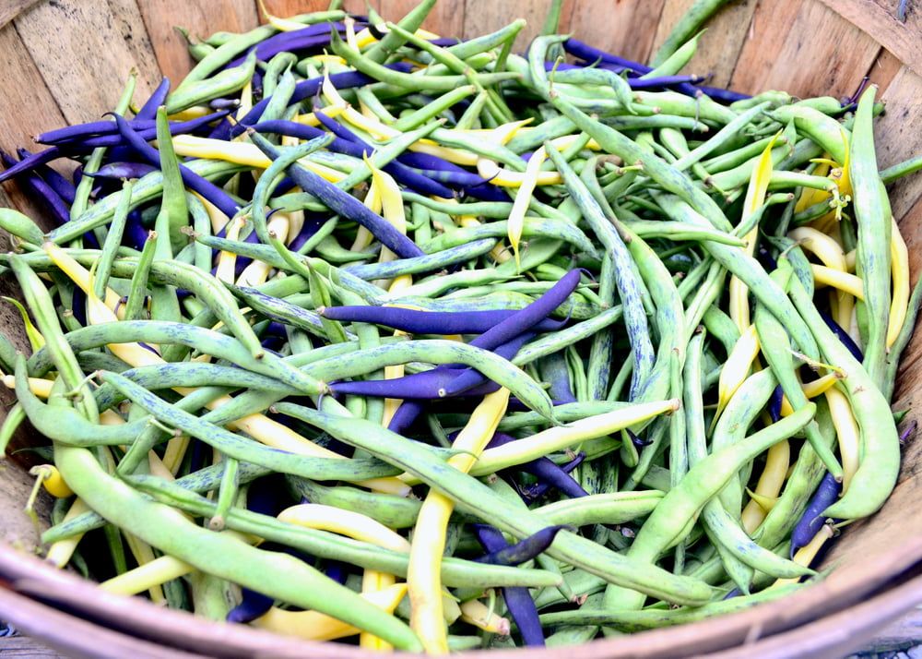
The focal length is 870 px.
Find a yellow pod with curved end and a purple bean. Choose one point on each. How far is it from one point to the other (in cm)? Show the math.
Yellow pod with curved end: pixel (438, 525), depth ≈ 30.9 cm
Purple bean: pixel (429, 318), depth ≈ 35.6 cm
Difference across the image ≈ 7.4 cm
Depth difference = 35.6 - 30.9 = 4.7 cm
Distance = √(difference across the image² + depth difference²) = √(7.4² + 4.7²) = 8.8 cm
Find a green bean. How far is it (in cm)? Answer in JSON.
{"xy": [498, 507], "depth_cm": 31.1}
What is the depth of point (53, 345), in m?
0.341
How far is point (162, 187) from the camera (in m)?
0.418
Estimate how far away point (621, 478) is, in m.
0.372
